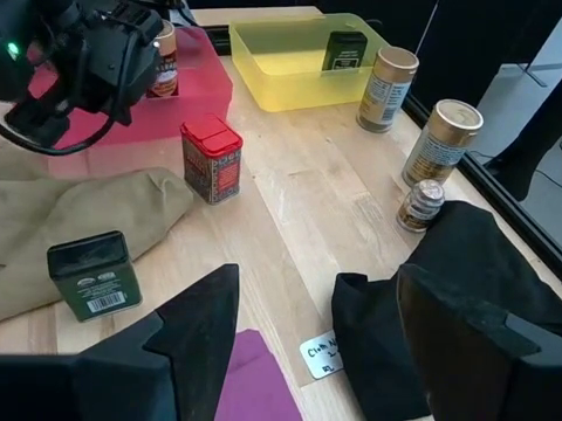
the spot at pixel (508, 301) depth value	0.387m
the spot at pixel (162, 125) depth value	0.499m
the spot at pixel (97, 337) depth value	0.337m
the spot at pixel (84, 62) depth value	0.320m
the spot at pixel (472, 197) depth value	0.525m
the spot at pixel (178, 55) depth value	0.630m
